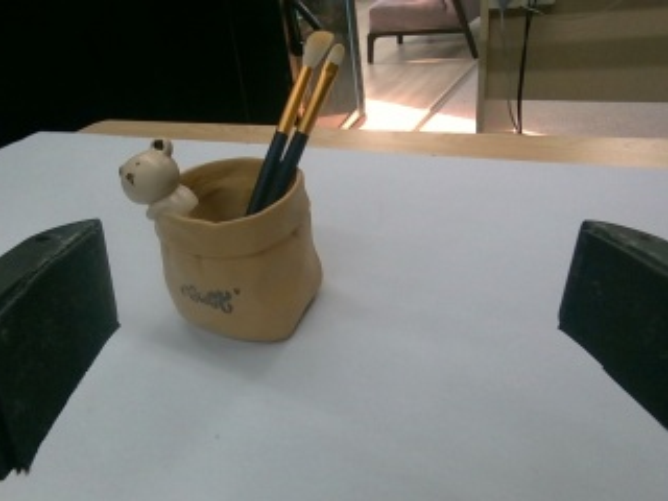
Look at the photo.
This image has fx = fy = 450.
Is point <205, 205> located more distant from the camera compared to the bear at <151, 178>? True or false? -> true
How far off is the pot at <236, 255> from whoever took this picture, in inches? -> About 8.0in.
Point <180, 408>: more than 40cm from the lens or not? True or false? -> false
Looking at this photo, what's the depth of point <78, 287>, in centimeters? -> I'd estimate 7.6cm.
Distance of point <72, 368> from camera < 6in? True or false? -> true
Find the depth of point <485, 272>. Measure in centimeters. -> Maybe 25.8cm.
